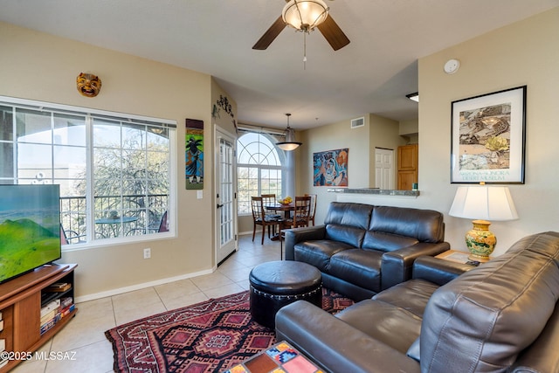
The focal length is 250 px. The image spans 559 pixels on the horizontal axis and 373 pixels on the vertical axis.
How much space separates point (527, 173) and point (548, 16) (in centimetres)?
134

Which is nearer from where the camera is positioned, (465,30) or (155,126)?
(465,30)

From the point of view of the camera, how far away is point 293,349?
1.01 m

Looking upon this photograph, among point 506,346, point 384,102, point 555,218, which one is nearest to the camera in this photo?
point 506,346

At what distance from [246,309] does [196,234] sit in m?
1.33

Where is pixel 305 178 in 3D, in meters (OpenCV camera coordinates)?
(0.73, -0.22, 6.95)

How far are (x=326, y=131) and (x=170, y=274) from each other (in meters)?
4.84

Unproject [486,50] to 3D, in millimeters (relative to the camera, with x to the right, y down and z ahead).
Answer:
(2040, -1346, 2434)

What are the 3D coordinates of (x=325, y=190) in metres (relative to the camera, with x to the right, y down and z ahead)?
(1.17, 0.11, 6.30)

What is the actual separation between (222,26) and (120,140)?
1.74 metres

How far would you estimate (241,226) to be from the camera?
20.1 feet

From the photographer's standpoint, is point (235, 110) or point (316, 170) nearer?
point (235, 110)

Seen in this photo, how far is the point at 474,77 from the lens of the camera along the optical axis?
251 cm

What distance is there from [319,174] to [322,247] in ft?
12.2

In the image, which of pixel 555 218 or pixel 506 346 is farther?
pixel 555 218

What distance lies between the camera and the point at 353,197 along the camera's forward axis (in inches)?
148

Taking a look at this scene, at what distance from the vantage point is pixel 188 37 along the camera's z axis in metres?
2.50

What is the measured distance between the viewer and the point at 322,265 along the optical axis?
9.18ft

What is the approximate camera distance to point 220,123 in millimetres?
3773

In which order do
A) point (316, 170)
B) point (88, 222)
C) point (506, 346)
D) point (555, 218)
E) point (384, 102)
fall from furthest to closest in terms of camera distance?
point (316, 170)
point (384, 102)
point (88, 222)
point (555, 218)
point (506, 346)

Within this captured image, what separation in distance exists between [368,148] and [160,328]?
4.81m

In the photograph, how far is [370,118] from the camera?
5.33m

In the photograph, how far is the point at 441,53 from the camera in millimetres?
2752
